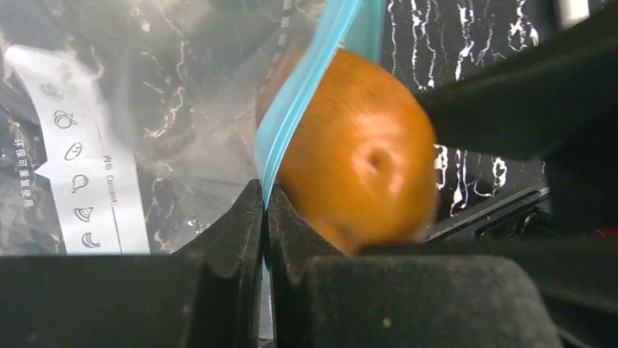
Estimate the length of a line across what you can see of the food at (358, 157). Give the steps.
Real span ≈ 5.8 cm
Endpoints: (297, 126), (436, 198)
Span in pixels = √((436 - 297)² + (198 - 126)²) = 157 px
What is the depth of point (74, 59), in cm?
26.2
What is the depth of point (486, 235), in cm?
49.0
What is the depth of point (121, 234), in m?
0.305
